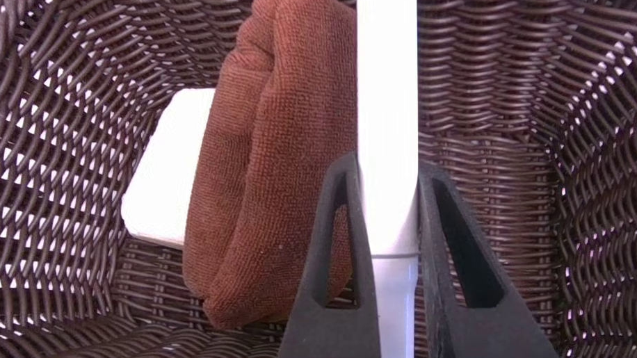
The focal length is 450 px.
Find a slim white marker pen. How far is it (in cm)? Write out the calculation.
Location: (385, 74)
Edge pixels: (358, 156), (417, 156)
Span in the image = 417 − 358 = 59 px
Real span ≈ 1.7 cm
Depth = focal length × real span ÷ span in the image = 450 × 1.7 ÷ 59 = 13.0 cm
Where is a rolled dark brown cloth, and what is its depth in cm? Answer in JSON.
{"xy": [271, 156], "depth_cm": 15.6}
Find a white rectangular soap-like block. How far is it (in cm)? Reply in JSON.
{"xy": [170, 171], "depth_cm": 22.7}
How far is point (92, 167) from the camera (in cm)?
23.1
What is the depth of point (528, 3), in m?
0.190
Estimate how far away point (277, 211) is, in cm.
16.0
